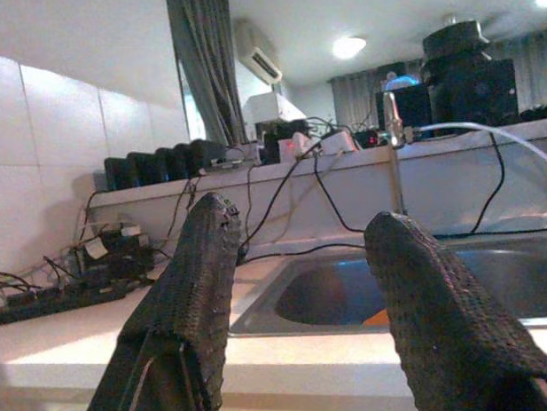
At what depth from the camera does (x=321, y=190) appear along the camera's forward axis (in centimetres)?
87.6

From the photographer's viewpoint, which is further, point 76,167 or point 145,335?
point 76,167

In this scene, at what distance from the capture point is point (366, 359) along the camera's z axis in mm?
362

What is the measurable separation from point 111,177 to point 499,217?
1052 mm

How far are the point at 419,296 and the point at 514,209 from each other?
85.5 cm

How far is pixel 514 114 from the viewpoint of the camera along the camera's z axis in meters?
0.77

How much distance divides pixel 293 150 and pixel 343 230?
237 mm

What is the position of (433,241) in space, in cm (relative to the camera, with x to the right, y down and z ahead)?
(3.7, 0.9, 8.2)

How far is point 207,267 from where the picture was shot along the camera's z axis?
0.243 feet

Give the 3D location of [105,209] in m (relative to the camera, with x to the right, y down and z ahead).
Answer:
(-0.509, 0.014, 1.064)

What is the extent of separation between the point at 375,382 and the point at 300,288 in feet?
1.26

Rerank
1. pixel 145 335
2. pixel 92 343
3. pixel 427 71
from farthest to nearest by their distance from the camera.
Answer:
pixel 427 71 → pixel 92 343 → pixel 145 335

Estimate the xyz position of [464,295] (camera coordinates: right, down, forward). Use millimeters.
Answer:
(36, 17, 65)

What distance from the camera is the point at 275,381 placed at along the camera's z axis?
36.7cm

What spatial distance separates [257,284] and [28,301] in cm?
47.8

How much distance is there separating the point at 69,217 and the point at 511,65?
1196 millimetres

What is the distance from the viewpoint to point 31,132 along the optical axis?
94.0 centimetres

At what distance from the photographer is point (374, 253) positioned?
0.10 m

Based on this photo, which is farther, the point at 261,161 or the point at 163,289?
the point at 261,161

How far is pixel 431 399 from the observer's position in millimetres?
68

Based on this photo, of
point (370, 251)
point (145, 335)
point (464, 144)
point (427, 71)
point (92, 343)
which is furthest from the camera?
point (427, 71)

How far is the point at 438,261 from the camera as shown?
73 millimetres
